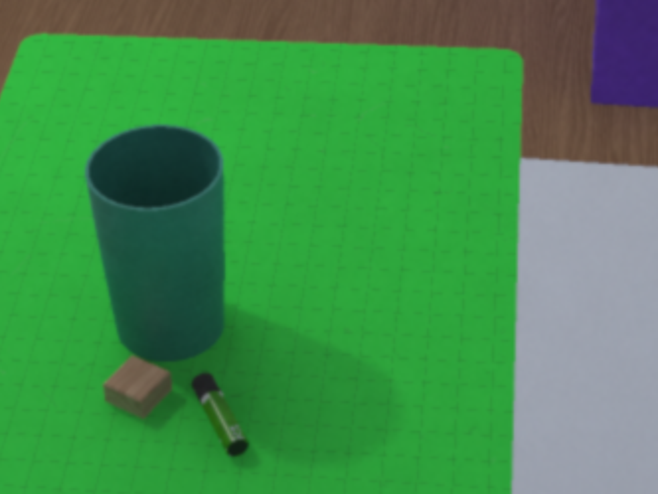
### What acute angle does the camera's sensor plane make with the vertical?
Approx. 41 degrees.

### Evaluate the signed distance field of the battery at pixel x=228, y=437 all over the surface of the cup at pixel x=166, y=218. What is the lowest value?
Approx. 19 millimeters.

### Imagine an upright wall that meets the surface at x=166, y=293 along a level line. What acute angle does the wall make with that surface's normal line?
Approx. 87 degrees.

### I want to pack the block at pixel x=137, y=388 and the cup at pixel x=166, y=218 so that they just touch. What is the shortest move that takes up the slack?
Approx. 9 millimeters.

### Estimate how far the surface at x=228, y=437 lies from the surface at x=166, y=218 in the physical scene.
Approx. 96 millimeters.

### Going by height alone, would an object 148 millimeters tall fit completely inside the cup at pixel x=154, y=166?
No.

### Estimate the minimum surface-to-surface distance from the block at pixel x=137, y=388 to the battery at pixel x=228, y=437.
Approx. 9 millimeters.

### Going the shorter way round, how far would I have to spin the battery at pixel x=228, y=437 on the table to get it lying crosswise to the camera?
Approx. 67 degrees.

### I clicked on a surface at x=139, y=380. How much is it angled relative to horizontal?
Approx. 0 degrees.

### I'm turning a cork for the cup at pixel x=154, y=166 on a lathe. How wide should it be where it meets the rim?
Approx. 56 millimeters.

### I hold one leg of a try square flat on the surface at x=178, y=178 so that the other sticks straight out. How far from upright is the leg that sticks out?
Approx. 87 degrees.

